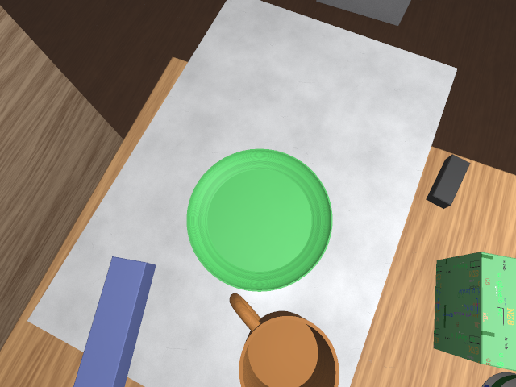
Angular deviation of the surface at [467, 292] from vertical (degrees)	0°
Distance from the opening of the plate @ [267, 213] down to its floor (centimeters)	1.3 cm
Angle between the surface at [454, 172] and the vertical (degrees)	90°
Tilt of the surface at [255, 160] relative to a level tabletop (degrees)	30°
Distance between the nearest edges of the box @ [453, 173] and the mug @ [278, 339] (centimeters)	18.7 cm
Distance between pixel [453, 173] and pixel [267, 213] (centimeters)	20.8 cm
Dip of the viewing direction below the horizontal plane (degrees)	73°
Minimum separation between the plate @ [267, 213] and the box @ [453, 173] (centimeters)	11.0 cm
